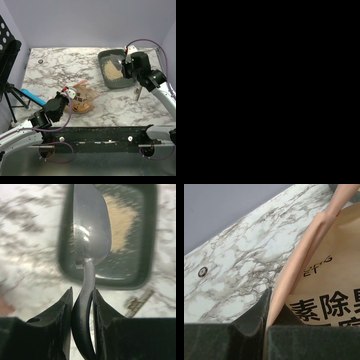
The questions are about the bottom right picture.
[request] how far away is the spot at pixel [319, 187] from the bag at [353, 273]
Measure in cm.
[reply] 51.8 cm
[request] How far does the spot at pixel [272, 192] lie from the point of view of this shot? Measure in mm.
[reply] 668 mm
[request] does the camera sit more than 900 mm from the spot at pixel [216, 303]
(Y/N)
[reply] N
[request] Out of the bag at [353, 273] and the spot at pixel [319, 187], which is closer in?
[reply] The bag at [353, 273]
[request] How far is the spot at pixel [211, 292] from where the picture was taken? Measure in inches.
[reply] 21.8 in
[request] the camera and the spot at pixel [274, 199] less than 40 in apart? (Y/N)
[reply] Y
